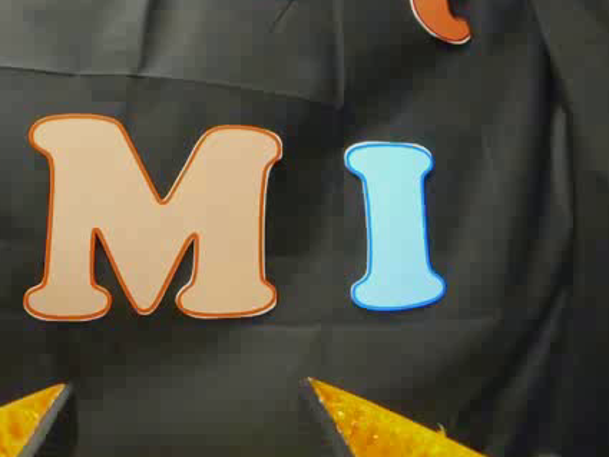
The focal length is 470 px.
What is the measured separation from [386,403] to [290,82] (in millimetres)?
618

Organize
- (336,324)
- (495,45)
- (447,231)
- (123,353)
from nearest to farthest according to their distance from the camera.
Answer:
(123,353) < (336,324) < (447,231) < (495,45)

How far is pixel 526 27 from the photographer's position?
1.035 meters

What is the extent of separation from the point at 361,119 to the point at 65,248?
55.2cm

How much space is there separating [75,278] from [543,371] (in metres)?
0.881

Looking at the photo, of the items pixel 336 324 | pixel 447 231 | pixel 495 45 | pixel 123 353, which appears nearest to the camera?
pixel 123 353

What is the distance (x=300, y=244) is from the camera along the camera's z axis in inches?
28.03

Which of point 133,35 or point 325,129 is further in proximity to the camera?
point 325,129

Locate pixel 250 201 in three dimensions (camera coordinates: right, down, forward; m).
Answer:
(-0.081, -0.046, 0.682)

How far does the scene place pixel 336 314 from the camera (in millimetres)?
702

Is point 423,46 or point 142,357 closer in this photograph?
point 142,357

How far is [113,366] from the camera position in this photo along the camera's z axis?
586 mm

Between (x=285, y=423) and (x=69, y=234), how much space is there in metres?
0.452

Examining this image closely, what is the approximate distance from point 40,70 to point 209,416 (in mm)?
646

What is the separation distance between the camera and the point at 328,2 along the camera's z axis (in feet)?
2.661

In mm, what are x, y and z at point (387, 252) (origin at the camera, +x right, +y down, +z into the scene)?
(139, 46, 754)

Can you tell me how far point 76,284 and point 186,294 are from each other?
0.515ft

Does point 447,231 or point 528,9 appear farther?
point 528,9

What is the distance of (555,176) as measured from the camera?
3.073 ft

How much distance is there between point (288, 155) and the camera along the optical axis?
726 millimetres

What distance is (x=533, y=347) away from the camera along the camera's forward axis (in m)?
0.823

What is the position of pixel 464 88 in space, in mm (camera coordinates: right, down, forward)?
(359, -323, 906)

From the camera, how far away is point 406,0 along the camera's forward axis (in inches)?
35.05
